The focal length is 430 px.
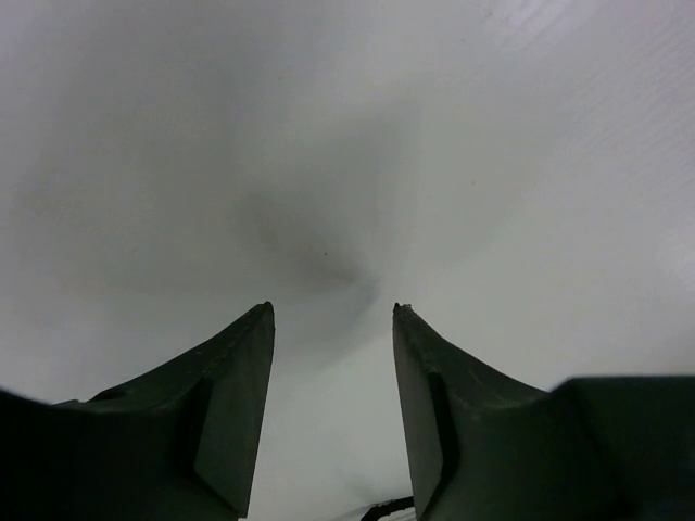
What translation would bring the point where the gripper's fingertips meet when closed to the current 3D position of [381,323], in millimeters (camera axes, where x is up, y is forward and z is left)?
(-9, 37, -20)

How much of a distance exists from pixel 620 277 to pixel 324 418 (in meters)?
0.164

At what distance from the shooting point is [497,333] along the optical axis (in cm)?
19.9

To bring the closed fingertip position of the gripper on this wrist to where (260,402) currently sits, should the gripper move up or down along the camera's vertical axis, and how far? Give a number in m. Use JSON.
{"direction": "down", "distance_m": 0.023}

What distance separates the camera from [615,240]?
16.5cm

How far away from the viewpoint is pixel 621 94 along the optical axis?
0.408 feet

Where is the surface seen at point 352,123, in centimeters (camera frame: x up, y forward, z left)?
(4.0, 12.3, 0.0)

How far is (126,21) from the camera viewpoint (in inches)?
3.94

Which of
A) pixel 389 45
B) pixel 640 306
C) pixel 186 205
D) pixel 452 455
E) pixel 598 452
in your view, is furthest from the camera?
pixel 640 306

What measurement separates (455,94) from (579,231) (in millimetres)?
78

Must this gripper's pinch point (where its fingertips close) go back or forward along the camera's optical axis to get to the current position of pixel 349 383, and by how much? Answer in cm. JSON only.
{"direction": "forward", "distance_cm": 6.7}

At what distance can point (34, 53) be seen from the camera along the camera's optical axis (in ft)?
0.337

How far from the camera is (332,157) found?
12.9 centimetres

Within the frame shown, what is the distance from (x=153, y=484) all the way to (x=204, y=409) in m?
0.017

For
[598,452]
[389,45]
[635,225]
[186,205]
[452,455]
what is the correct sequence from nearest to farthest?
[598,452]
[452,455]
[389,45]
[186,205]
[635,225]

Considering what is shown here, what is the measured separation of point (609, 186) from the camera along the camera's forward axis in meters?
0.147

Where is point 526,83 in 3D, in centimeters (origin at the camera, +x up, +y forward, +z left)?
(5.0, 11.9, -4.9)

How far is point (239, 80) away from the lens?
0.112 m

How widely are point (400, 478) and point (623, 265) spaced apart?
222mm

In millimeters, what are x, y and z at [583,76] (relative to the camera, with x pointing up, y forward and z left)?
(52, 119, -66)

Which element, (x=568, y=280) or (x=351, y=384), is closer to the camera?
(x=568, y=280)

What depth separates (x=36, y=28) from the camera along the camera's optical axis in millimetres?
99

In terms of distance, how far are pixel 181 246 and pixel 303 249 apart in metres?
0.042

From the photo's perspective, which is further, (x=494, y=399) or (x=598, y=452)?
(x=494, y=399)

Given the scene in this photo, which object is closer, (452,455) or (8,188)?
(452,455)

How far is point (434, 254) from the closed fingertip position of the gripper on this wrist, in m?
0.045

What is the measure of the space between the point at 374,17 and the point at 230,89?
41 millimetres
